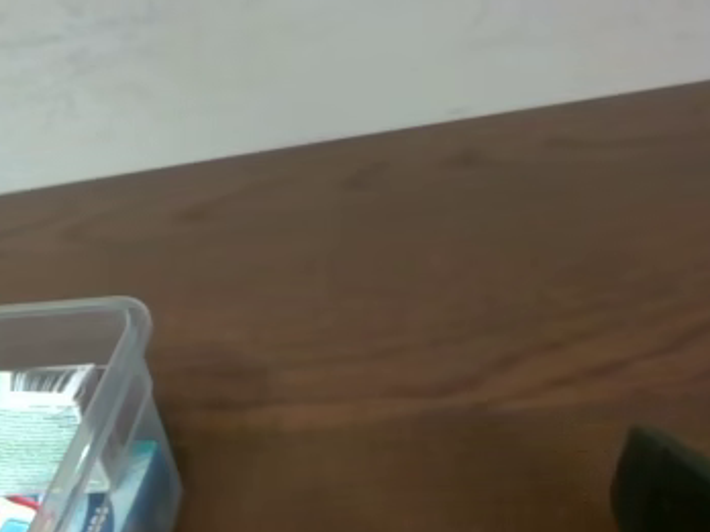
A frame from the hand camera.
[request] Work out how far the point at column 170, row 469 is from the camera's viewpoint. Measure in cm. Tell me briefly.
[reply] Looks like 28.8 centimetres.
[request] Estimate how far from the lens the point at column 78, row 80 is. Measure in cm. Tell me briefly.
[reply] Roughly 56.5 centimetres from the viewpoint.
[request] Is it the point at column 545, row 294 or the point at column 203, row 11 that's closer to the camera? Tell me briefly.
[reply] The nearer one is the point at column 545, row 294.
